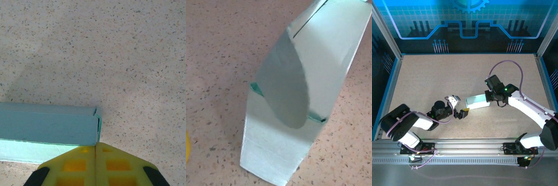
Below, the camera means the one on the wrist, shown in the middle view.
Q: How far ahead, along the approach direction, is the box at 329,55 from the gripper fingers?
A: 47 mm.
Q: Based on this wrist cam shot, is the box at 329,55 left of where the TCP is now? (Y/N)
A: N.
